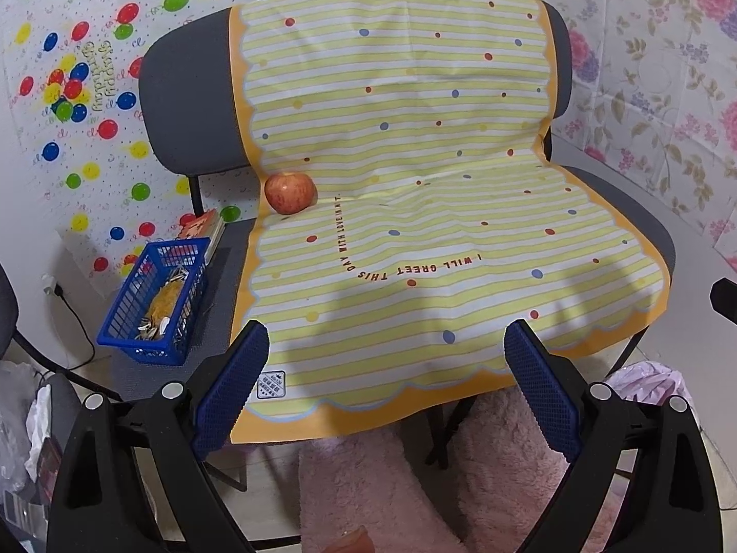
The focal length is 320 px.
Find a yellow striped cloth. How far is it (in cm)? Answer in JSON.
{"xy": [443, 230], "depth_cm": 40.9}
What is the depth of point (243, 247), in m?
0.435
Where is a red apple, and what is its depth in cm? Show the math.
Location: (289, 193)
Edge pixels: (289, 174), (291, 214)
Apparent size = sqrt((291 - 289)^2 + (214 - 174)^2) = 40 px
Real size ≈ 6.3 cm
Depth = focal length * real size / apparent size = 320 * 6.3 / 40 = 50.4 cm
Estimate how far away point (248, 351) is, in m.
0.091
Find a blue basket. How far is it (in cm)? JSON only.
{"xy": [161, 258], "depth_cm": 35.4}
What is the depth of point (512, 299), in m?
0.314
